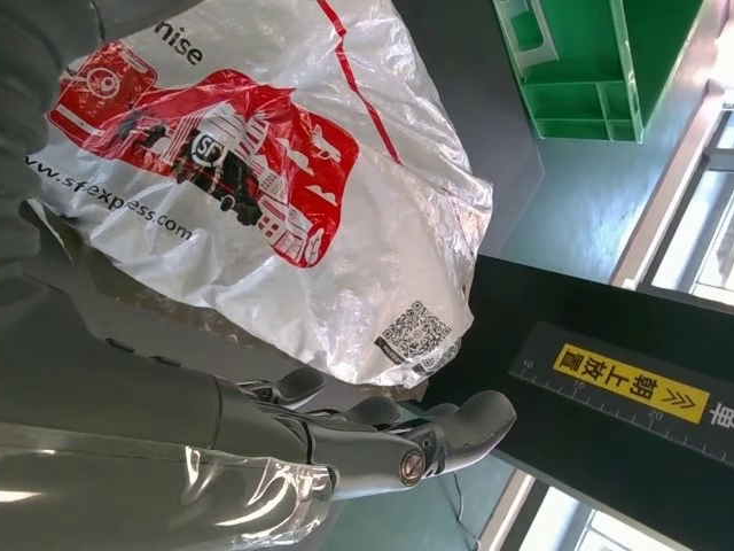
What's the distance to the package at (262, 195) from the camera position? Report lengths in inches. 8.2 in
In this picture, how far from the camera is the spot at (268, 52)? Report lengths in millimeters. 175 mm
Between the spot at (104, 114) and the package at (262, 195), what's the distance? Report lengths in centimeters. 6.4 cm
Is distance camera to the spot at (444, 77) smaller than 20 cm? No
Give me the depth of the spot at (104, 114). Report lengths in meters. 0.162 m
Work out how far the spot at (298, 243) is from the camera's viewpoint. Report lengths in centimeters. 22.6 cm
